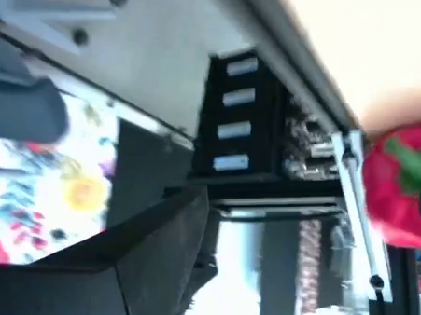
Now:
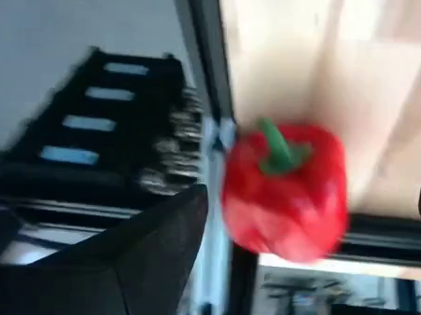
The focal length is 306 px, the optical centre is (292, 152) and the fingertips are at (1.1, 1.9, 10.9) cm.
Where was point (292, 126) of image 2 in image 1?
out of view
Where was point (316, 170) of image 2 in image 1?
out of view
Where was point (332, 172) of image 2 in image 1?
out of view
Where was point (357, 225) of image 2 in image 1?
out of view
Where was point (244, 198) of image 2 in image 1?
[393, 225]
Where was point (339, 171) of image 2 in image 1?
out of view
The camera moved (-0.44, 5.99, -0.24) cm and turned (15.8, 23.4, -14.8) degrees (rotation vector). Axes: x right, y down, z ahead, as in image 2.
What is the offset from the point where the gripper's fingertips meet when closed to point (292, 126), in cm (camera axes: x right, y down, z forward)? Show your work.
In image 1: out of view, so can't triangulate
Estimated depth ≈ 17.9 cm
Right of the camera = (x − centre x) × depth ÷ focal length = (292 − 292) × 17.9 ÷ 306 = 0.0 cm
Down from the camera = (y − centre y) × depth ÷ focal length = (126 − 152) × 17.9 ÷ 306 = -1.5 cm
Offset = (right, down, depth) − fingertips = (0.0, -1.5, 17.9) − (1.1, 1.9, 10.9) = (-1.1, -3.4, 7.0) cm
If I closed now, would that point be between the fingertips? no
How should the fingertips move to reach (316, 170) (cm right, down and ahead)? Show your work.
In image 1: out of view, so can't triangulate
Estimated depth ≈ 15.2 cm
Right of the camera = (x − centre x) × depth ÷ focal length = (316 − 292) × 15.2 ÷ 306 = 1.2 cm
Down from the camera = (y − centre y) × depth ÷ focal length = (170 − 152) × 15.2 ÷ 306 = 0.9 cm
Offset = (right, down, depth) − fingertips = (1.2, 0.9, 15.2) − (1.1, 1.9, 10.9) = (0.1, -1.0, 4.3) cm
If I closed now, would that point be between the fingertips? no
